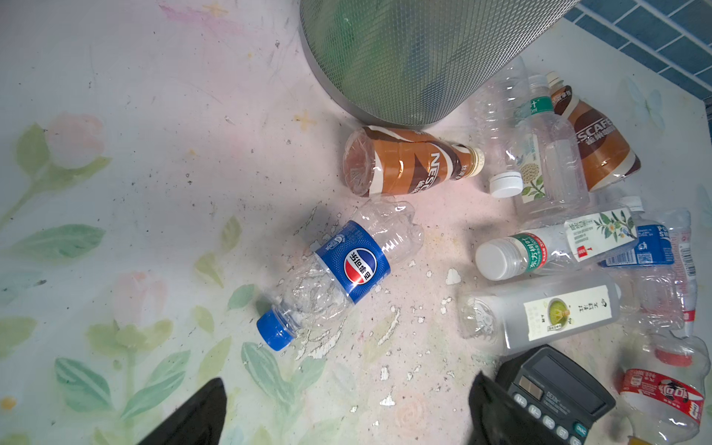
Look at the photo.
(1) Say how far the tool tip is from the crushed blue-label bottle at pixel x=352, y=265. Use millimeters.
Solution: The fingertips are 109 millimeters from the crushed blue-label bottle at pixel x=352, y=265.
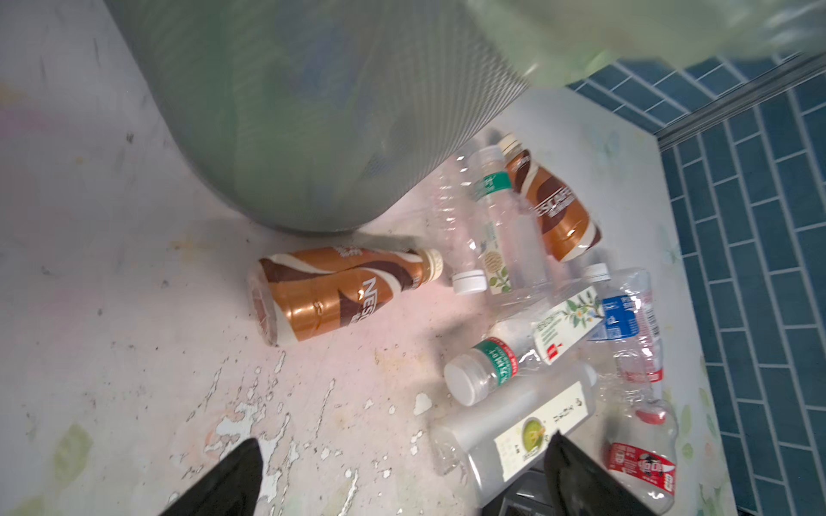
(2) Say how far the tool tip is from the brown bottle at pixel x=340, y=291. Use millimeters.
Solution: The fingertips are 125 millimeters from the brown bottle at pixel x=340, y=291.
